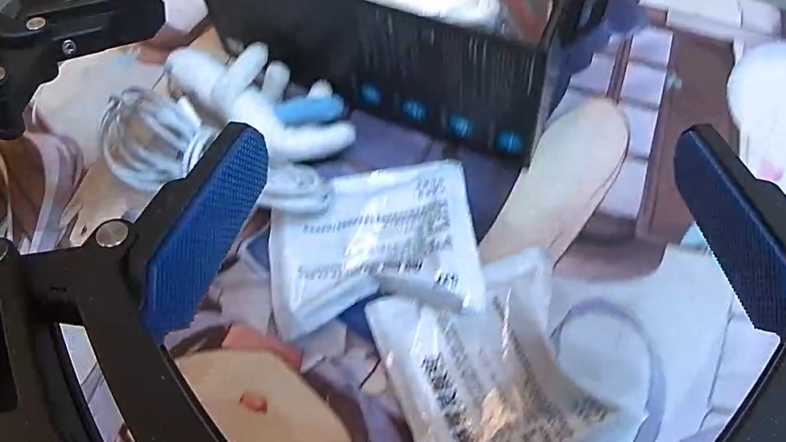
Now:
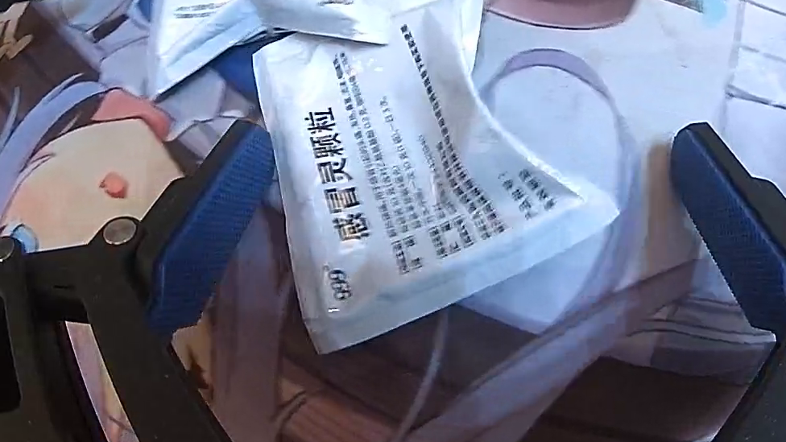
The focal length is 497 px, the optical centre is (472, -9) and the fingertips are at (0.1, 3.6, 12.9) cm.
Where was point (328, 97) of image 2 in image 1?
[437, 346]
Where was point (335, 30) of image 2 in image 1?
[445, 302]
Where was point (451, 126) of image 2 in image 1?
[533, 369]
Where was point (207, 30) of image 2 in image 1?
[335, 295]
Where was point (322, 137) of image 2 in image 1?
[436, 376]
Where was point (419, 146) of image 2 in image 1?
[510, 382]
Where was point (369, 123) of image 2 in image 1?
[471, 366]
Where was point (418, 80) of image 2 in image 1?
[507, 336]
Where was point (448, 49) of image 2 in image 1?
[530, 316]
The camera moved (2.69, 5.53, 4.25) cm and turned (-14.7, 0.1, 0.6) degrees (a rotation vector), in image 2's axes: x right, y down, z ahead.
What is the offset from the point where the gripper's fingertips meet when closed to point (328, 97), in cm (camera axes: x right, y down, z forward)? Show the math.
Same point in image 1: (437, 346)
Lens distortion: large, but it has little effect on this depth
With the camera's turn undone = (437, 346) rotated by (14.7, -0.1, -0.6) degrees = (443, 180)
Shift in x = 443 - 328 = 115 px
Pixels from centre = 443 - 472 = -29 px
Depth = (focal length · move right - pixels from centre · move ahead) / shift = (497 · 2.69 - (-29) · 4.25) / 115 = (1336.93 - (-123.25)) / 115 = 1460.18 / 115 = 12.7 cm
Right of the camera ≈ -3.9 cm
Down from the camera ≈ 2.8 cm
From the fingertips = (right, down, depth) - fingertips = (-3.9, 2.8, 12.7) - (0.1, 3.6, 12.9) = (-4.0, -0.8, -0.2) cm
Between the fingers? maybe
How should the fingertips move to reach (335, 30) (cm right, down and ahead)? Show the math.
Same point in image 1: (445, 302)
Lens distortion: too large to triangulate
Estimated depth ≈ 12.4 cm
Right of the camera = (x - centre x) · depth / focal length = (335 - 472) · 12.4 / 497 = -3.4 cm
Down from the camera = (y - centre y) · depth / focal length = (30 - (-9)) · 12.4 / 497 = 1.0 cm
From the fingertips = (right, down, depth) - fingertips = (-3.4, 1.0, 12.4) - (0.1, 3.6, 12.9) = (-3.5, -2.6, -0.5) cm
Between the fingers? no
